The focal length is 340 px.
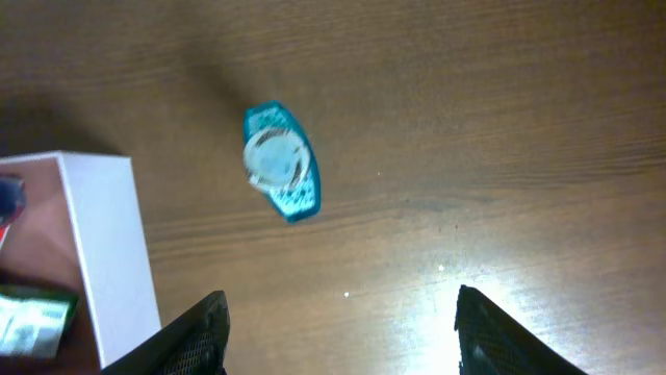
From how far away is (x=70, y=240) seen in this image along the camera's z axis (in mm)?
323

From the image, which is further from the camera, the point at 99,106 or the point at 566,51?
the point at 566,51

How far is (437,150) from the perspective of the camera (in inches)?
13.42

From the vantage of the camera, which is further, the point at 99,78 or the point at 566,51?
the point at 566,51

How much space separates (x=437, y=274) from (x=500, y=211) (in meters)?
0.092

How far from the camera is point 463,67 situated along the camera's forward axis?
33.8 centimetres

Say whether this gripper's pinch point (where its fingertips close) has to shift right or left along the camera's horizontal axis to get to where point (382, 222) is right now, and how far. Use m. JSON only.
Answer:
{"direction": "right", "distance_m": 0.053}

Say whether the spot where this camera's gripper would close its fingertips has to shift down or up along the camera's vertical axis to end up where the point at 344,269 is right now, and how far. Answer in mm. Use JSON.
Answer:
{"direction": "down", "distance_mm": 49}

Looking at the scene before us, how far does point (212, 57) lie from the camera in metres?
0.324

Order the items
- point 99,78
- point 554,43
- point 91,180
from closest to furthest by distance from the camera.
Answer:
point 91,180
point 99,78
point 554,43

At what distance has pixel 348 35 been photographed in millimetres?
330

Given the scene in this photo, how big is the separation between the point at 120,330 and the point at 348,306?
202mm

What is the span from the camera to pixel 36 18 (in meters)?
0.313

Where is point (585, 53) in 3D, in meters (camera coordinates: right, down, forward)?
(0.263, -0.137, 0.344)

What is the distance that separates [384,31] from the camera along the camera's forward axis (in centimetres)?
33.2

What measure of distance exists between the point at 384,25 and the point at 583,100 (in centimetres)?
22.1

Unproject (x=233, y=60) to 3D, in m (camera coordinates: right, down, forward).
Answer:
(-0.093, -0.122, 0.325)

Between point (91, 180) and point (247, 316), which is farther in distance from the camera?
point (247, 316)

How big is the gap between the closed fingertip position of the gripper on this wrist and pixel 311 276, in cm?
25.3

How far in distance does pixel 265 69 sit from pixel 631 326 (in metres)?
0.474

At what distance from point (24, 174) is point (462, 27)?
1.470 ft

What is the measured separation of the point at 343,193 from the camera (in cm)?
33.8

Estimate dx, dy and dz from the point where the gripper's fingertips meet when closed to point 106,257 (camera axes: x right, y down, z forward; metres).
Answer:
(-0.177, 0.021, 0.170)

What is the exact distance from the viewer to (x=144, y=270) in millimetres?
318

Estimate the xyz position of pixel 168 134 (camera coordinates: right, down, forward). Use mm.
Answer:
(-157, -50, 325)

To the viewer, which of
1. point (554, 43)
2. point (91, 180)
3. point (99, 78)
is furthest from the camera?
point (554, 43)

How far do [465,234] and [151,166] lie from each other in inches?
12.66
